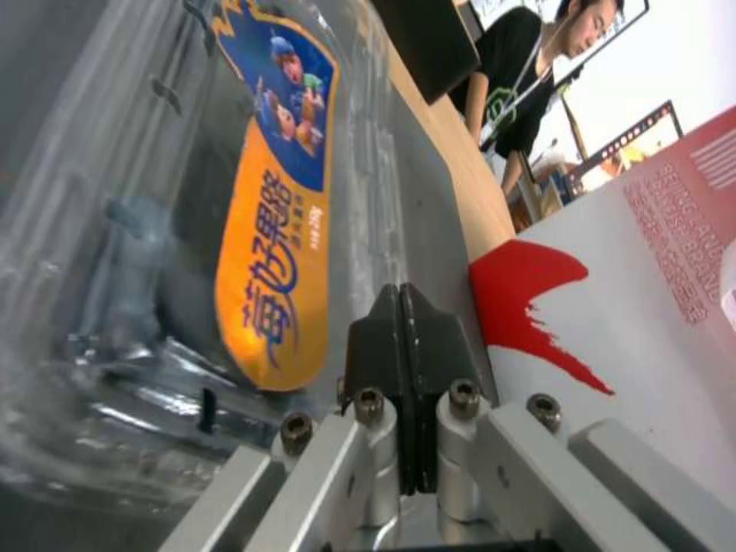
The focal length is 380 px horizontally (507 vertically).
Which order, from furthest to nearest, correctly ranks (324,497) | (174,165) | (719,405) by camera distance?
(719,405) → (174,165) → (324,497)

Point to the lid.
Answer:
(230, 192)

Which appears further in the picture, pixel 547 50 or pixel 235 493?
pixel 547 50

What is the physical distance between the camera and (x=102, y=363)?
0.101 meters

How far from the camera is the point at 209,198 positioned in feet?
0.487

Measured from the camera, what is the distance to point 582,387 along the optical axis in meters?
0.265

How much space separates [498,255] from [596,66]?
2771 mm

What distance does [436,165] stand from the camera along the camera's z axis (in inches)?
16.50

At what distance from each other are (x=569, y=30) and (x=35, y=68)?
190.9 centimetres

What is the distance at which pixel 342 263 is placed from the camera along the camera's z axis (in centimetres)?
21.0

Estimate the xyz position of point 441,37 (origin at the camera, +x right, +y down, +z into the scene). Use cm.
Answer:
(9.5, -22.2, 45.1)

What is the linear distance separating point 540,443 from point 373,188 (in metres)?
0.206

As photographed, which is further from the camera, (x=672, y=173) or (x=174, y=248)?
(x=672, y=173)

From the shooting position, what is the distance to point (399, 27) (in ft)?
1.476

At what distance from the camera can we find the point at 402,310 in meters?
0.131

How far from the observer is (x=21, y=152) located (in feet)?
0.312

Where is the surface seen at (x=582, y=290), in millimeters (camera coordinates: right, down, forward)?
(170, 5, 287)

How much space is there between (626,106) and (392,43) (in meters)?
2.806
